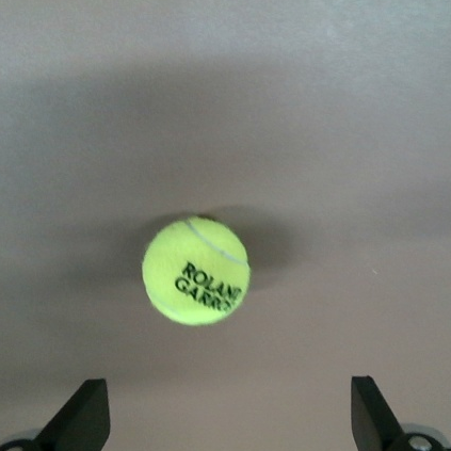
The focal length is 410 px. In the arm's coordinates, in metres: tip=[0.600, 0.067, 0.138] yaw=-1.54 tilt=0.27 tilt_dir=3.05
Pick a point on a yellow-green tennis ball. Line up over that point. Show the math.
Yellow-green tennis ball: pixel (195, 271)
Going straight down, the gripper lands at: (243, 272)
Gap right in the picture ≈ -0.026 m
Gap up in the picture ≈ 0.008 m
Picture right, in the arm's axes = (cos(yaw), sin(yaw)) = (cos(-1.54), sin(-1.54)) = (0.031, -1.000)
Picture up, in the arm's axes = (-sin(yaw), cos(yaw)) = (1.000, 0.031)
Move = gap right × picture right + gap up × picture up = -0.026 × (0.031, -1.000) + 0.008 × (1.000, 0.031) = (0.007, 0.026) m
Target = tip + move = (0.600, 0.067) + (0.007, 0.026) = (0.607, 0.093) m
Distance to move = √(0.007² + 0.026²) = 0.027 m
Lined up already (within 0.02 m)? 0.027 ≥ 0.02, so no
